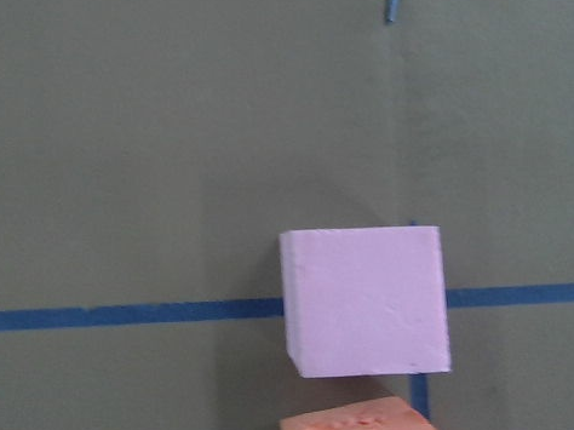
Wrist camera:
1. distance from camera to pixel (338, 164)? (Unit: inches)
about 11.1 inches
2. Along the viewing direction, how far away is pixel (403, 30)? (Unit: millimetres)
about 288 millimetres
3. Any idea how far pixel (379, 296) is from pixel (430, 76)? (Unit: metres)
about 0.128 metres
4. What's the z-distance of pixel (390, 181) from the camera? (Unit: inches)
about 11.2 inches
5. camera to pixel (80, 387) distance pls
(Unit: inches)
about 10.3 inches
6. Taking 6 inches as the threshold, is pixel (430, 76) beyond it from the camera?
yep
